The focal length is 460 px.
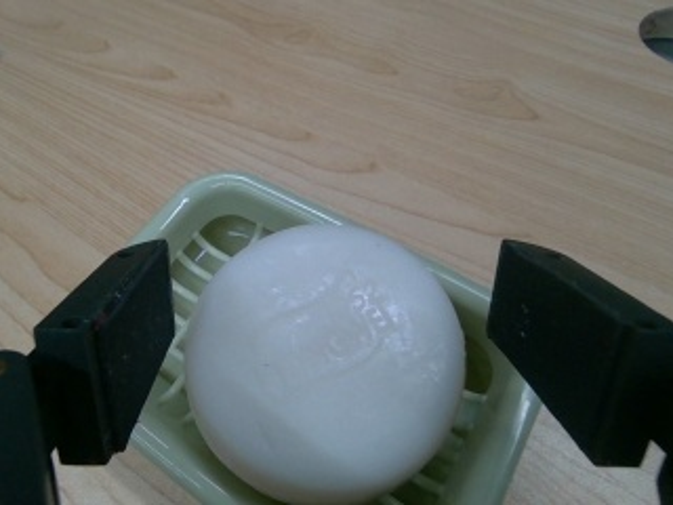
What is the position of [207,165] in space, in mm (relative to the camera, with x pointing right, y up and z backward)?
(-57, 39, -197)

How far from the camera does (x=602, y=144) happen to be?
0.664 feet

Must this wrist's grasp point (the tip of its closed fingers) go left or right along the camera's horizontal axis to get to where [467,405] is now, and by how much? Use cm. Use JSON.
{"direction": "right", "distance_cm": 3.6}

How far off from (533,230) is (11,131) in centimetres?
24.1

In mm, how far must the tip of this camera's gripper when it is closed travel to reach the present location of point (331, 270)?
4

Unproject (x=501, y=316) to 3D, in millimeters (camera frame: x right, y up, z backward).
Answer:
(33, -13, -95)

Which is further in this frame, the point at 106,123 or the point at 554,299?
the point at 106,123

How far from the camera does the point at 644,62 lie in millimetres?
229

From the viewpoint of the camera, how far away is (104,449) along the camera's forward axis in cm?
6.4

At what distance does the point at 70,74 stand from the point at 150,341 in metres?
0.217

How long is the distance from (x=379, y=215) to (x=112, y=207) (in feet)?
0.366

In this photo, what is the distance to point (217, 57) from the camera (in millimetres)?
235

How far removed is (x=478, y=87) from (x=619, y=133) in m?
0.062

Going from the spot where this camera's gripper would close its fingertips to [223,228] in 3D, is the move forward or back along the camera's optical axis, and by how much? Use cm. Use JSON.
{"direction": "forward", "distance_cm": 4.4}

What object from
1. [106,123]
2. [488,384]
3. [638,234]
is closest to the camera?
[488,384]

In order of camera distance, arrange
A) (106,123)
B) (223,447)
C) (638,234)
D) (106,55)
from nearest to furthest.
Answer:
(223,447) → (638,234) → (106,123) → (106,55)

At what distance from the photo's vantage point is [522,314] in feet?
0.293

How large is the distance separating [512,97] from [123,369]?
8.13 inches

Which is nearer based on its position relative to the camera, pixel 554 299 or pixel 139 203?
pixel 554 299

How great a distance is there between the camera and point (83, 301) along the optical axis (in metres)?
0.068

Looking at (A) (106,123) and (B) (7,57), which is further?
(B) (7,57)

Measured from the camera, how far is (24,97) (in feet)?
0.728

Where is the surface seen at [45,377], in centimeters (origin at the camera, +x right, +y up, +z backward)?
(-4.2, -1.8, -6.2)

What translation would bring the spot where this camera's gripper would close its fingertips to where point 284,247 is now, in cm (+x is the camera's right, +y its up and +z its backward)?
(-1.1, 0.8, -0.1)

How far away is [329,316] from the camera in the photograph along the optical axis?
0.104 m

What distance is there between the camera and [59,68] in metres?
0.233

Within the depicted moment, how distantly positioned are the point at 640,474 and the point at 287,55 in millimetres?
221
